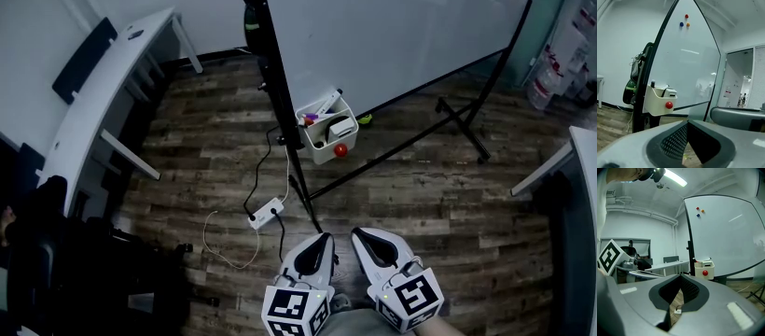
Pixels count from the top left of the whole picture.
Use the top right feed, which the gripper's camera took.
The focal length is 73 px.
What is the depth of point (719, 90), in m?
2.236
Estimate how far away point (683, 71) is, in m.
0.493
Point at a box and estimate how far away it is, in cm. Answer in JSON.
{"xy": [657, 100], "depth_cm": 26.4}
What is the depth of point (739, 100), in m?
2.393
